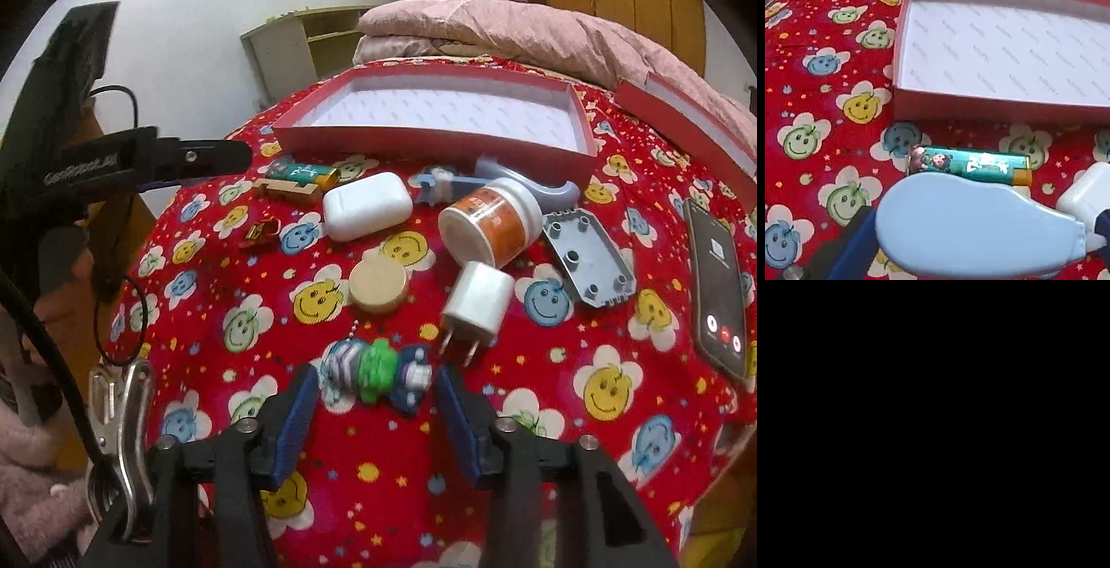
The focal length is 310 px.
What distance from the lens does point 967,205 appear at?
4.23 inches

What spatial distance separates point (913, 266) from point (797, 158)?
13.3cm

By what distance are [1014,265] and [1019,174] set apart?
0.101 m

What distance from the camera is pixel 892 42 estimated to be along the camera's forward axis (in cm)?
26.0

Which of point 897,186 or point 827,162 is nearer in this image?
point 897,186

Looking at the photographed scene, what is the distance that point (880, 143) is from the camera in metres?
0.207

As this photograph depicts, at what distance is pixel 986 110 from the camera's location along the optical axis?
0.199m

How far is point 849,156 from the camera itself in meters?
0.199

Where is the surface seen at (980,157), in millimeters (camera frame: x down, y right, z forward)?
(11, 27, 192)

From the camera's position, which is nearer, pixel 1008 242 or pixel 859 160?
pixel 1008 242

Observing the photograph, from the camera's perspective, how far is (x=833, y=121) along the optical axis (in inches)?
8.36

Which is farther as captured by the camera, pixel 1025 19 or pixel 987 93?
pixel 1025 19

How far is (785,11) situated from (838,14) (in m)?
0.075

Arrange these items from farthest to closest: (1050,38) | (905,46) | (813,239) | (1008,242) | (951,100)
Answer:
(1050,38) > (905,46) > (951,100) > (813,239) > (1008,242)

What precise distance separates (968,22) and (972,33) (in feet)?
0.064

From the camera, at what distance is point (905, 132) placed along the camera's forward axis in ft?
0.697

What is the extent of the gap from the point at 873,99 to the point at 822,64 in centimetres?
6.2

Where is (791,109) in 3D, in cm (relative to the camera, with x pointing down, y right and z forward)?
(-2.2, -11.4, 21.6)

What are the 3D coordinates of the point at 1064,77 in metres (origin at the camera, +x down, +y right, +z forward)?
(-0.055, 0.111, 0.248)

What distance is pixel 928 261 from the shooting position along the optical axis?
99mm

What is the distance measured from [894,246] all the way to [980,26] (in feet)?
0.779

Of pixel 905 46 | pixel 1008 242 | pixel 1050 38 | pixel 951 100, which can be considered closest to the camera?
pixel 1008 242

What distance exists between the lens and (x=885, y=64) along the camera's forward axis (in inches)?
9.58
